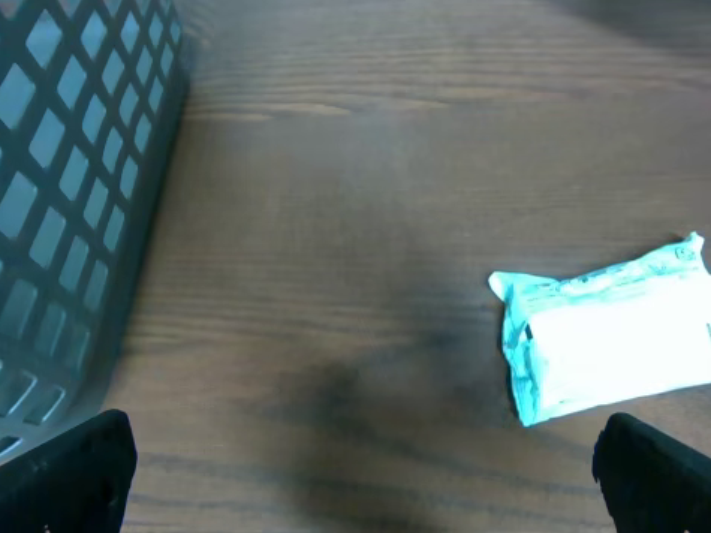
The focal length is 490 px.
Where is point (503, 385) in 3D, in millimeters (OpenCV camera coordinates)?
(78, 63, 254)

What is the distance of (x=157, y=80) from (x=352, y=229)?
163 mm

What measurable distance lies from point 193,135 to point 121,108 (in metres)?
0.10

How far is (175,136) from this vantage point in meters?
0.37

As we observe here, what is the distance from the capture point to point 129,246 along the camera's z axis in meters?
0.29

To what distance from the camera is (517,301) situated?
25.4 centimetres

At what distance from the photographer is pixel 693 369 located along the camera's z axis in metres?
0.23

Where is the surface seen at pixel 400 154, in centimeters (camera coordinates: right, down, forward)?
(3.2, -7.8, 34.0)

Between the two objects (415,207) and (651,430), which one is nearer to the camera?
(651,430)

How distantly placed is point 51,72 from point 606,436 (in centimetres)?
24.3

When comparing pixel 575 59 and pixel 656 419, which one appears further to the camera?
pixel 575 59

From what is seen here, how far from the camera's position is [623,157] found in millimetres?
318

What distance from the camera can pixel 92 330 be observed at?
0.826 ft

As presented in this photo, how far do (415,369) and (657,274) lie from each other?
13.6 cm

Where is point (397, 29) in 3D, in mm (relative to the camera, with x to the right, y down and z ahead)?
(36, -201, 411)

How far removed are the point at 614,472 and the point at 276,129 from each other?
329 millimetres

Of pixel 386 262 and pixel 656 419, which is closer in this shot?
pixel 656 419

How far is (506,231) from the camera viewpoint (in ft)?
0.98

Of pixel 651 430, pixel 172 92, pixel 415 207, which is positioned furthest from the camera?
pixel 172 92

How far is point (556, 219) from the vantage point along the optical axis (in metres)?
0.30

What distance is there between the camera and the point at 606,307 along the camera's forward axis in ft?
0.79

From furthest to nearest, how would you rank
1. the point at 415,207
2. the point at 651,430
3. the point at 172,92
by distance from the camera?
the point at 172,92 → the point at 415,207 → the point at 651,430

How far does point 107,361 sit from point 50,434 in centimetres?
5.4
